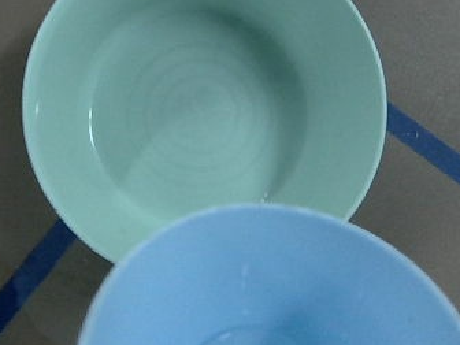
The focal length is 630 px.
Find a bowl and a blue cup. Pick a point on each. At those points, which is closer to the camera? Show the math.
Bowl: at (204, 73), depth ≈ 25.0 cm
Blue cup: at (259, 319), depth ≈ 16.7 cm
Compare the depths: 16.7 < 25.0
Closer to the camera: blue cup
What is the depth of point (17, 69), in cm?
25.2
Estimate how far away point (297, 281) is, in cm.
15.7
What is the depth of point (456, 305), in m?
0.245
